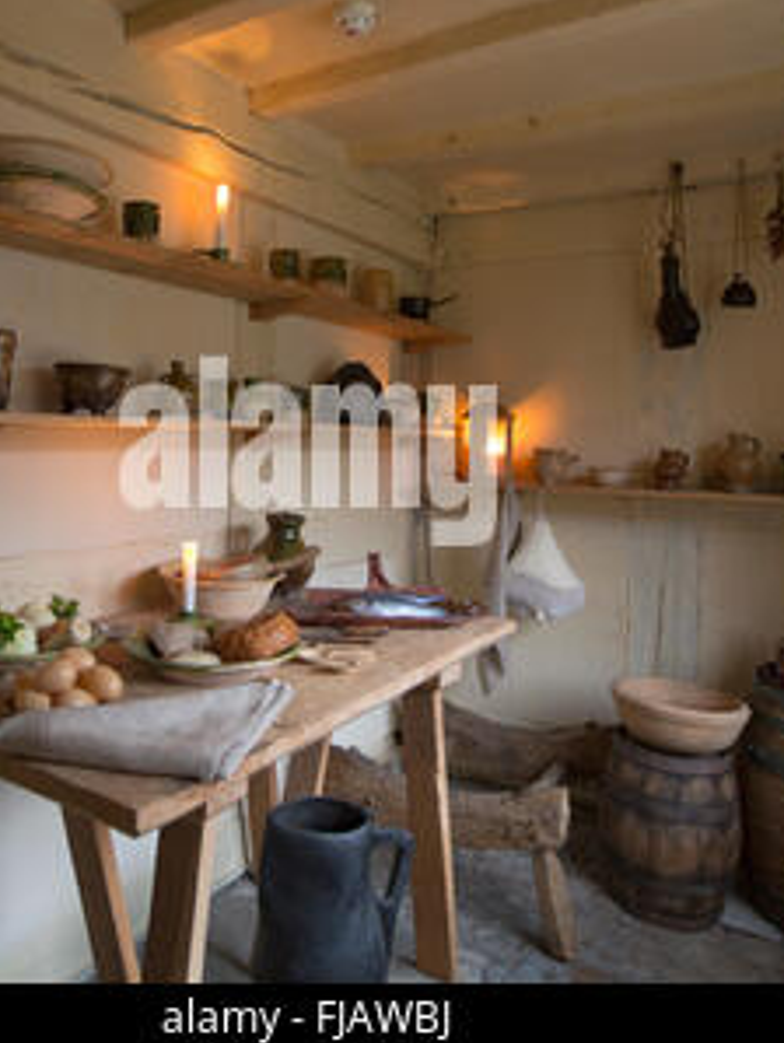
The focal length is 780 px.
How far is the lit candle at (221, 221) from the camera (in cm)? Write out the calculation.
Endpoints: (223, 183), (220, 258)
Physical span ≈ 20.3 cm
Span in pixels = √((223 - 220)² + (258 - 183)²) = 75 px
Distance from the camera = focal length · physical span / span in pixels = 780 · 20.3 / 75 = 211.1 cm
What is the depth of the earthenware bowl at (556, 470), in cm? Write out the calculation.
Endpoints: (532, 466), (579, 466)
Physical span ≈ 18.6 cm
Span in pixels = 579 - 532 = 47 px
Distance from the camera = focal length · physical span / span in pixels = 780 · 18.6 / 47 = 308.7 cm
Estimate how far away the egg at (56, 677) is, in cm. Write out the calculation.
Endpoints: (36, 674), (80, 674)
Physical span ≈ 7.2 cm
Span in pixels = 80 - 36 = 44 px
Distance from the camera = focal length · physical span / span in pixels = 780 · 7.2 / 44 = 127.6 cm
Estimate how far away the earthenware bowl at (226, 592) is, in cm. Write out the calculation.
Endpoints: (157, 574), (280, 578)
Physical span ≈ 29.7 cm
Span in pixels = √((280 - 157)² + (578 - 574)²) = 123 px
Distance from the camera = focal length · physical span / span in pixels = 780 · 29.7 / 123 = 188.3 cm
